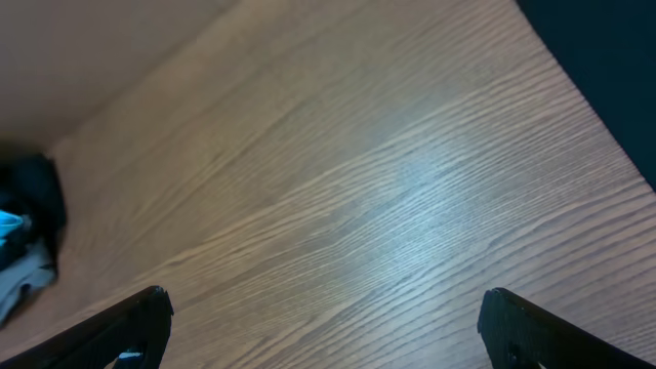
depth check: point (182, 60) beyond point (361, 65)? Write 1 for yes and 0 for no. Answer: 1
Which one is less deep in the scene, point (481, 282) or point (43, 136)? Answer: Point (481, 282).
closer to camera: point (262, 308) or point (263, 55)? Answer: Point (262, 308).
